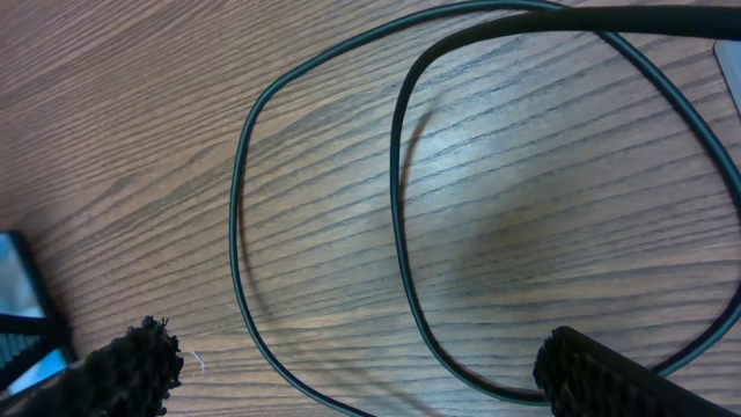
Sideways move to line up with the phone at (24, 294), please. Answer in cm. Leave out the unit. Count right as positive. -26.8
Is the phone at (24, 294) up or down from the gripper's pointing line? down
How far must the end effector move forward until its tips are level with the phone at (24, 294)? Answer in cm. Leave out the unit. 16.2
